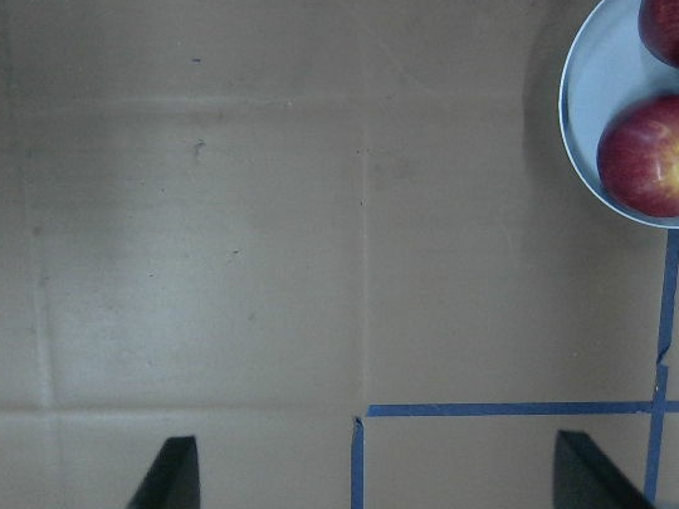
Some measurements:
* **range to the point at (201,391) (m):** 0.455
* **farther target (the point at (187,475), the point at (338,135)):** point at (338,135)
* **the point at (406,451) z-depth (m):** 0.467
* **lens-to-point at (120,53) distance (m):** 0.407
